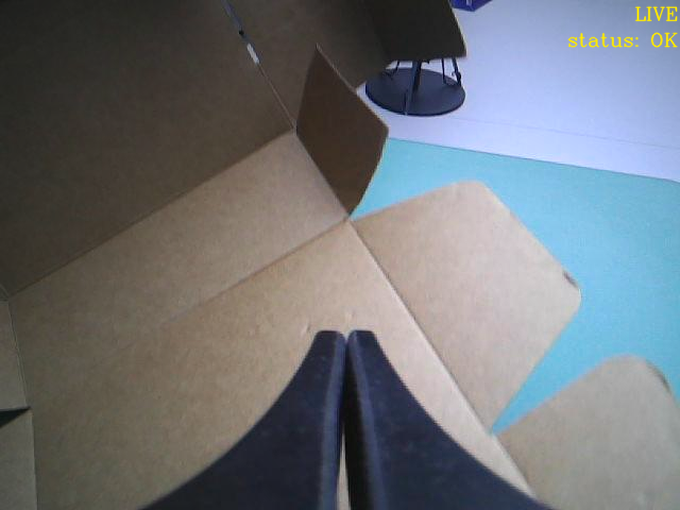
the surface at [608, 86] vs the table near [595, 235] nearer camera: the table near [595, 235]
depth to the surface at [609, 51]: 210.9 centimetres
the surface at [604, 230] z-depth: 60.3 centimetres
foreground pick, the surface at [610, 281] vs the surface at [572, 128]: the surface at [610, 281]
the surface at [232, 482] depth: 6.4 centimetres
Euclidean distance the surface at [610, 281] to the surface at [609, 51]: 192.0 centimetres
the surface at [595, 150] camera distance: 178.7 centimetres
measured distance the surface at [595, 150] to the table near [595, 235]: 135.4 centimetres
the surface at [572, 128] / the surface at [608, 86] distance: 25.9 centimetres
